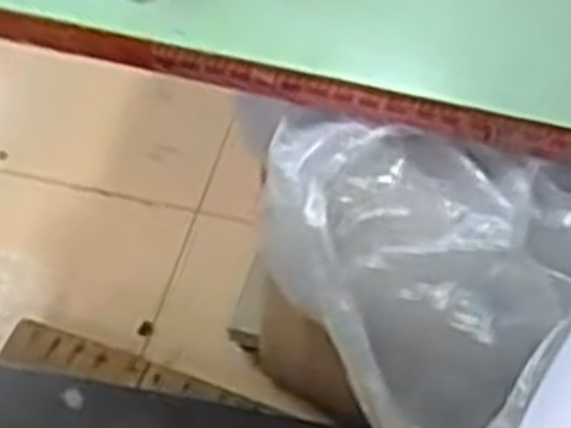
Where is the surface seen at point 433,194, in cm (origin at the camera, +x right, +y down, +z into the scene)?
(13.9, -1.8, 101.2)

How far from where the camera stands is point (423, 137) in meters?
1.01

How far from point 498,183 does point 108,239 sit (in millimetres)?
1024

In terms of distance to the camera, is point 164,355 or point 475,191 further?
point 164,355

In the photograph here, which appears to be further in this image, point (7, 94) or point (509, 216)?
point (7, 94)

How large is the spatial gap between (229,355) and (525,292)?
96.5cm

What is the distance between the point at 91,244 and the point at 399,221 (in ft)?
3.23

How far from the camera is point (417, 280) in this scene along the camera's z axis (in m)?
1.01

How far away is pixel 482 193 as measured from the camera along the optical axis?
3.270 ft

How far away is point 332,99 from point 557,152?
0.719 ft

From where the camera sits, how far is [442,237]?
1.00 metres

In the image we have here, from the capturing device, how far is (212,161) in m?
1.86

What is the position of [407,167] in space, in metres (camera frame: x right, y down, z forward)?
(0.115, -0.044, 1.018)

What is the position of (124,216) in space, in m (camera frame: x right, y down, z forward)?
(-0.272, 0.004, 1.878)

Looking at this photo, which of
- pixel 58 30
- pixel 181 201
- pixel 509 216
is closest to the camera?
pixel 509 216

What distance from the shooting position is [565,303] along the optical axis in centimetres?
96.6

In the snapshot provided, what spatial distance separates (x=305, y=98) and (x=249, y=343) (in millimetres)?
707

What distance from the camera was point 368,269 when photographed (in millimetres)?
1006

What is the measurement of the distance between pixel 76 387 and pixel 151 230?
0.40 meters

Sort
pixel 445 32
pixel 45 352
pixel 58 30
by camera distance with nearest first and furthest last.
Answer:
pixel 58 30 → pixel 445 32 → pixel 45 352

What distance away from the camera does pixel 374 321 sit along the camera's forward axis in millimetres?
1053

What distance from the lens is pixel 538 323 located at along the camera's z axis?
0.98m
